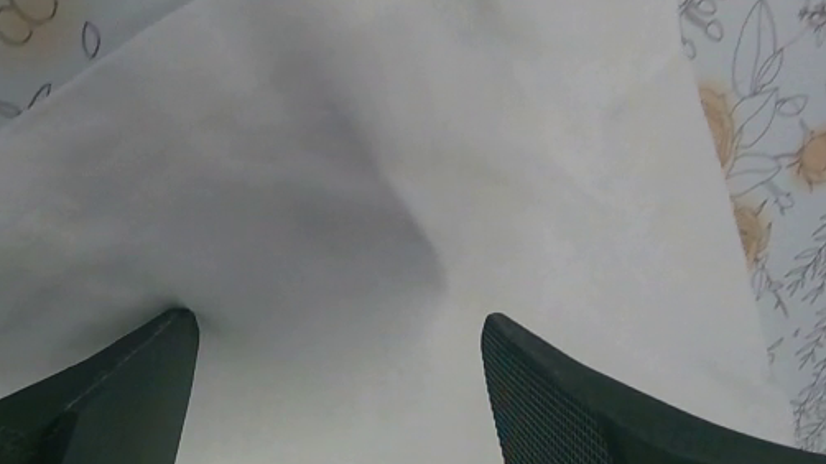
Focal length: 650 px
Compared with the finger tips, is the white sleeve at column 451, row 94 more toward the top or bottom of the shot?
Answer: top
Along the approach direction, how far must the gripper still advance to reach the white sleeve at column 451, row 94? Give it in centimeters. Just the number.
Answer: 4.2
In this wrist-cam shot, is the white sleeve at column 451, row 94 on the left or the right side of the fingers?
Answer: right
